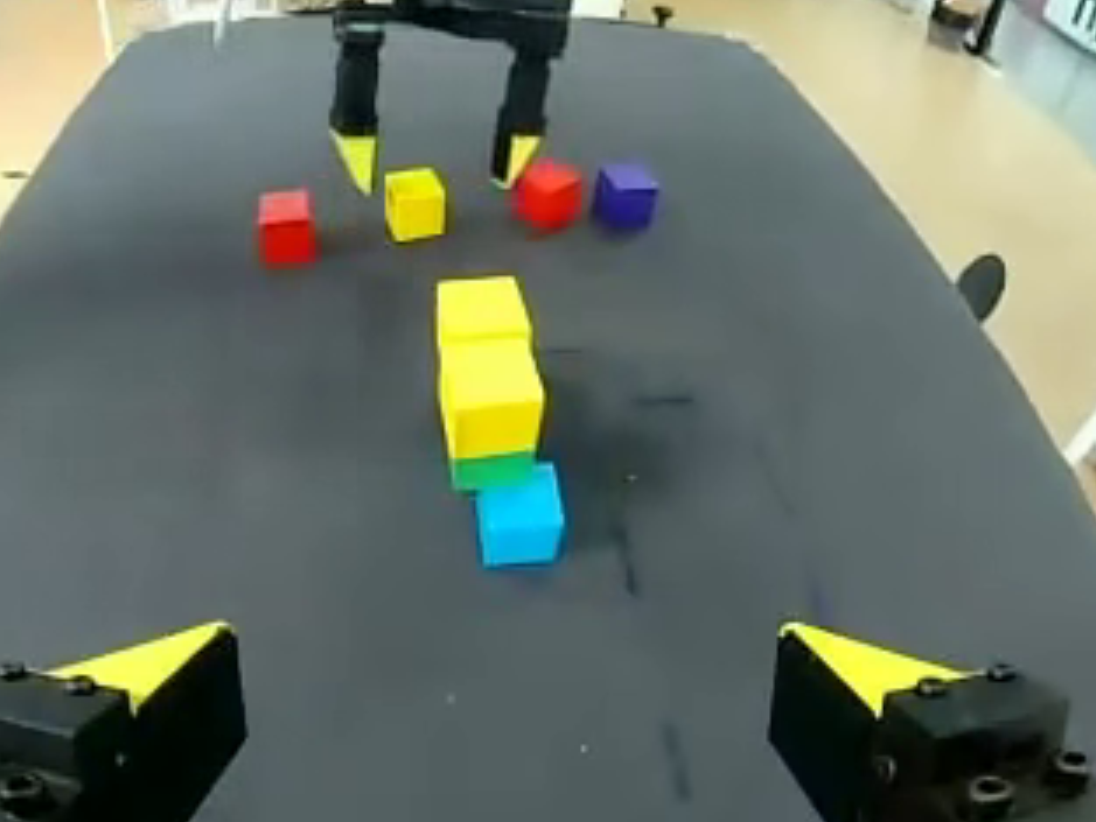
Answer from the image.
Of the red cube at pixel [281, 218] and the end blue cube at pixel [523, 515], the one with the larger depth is the red cube.
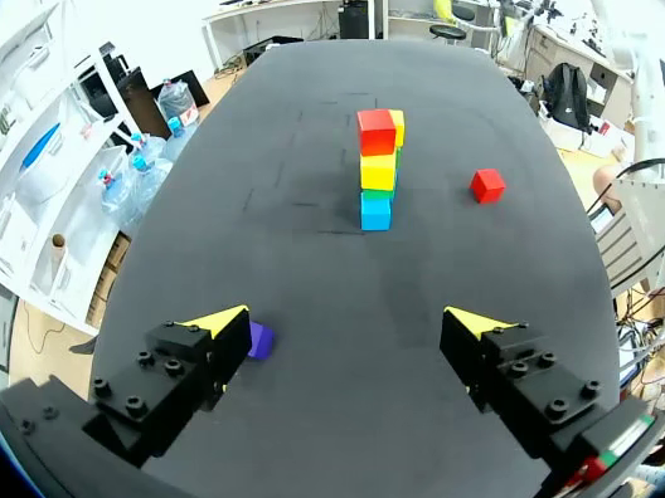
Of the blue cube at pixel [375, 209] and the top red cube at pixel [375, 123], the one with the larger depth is the blue cube.
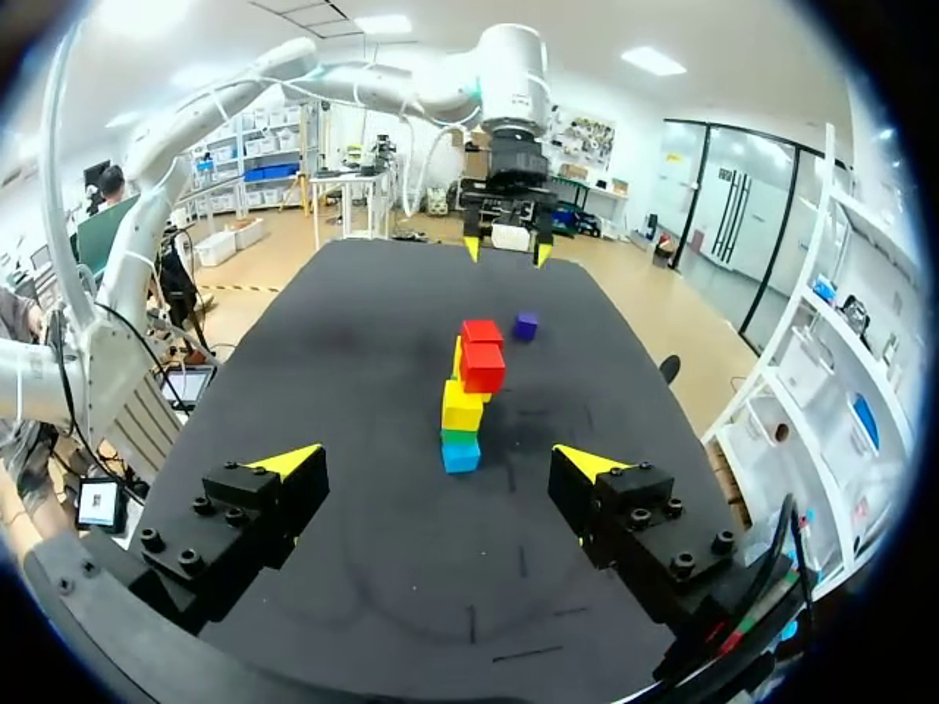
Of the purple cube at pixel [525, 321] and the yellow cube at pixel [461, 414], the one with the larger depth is the purple cube.
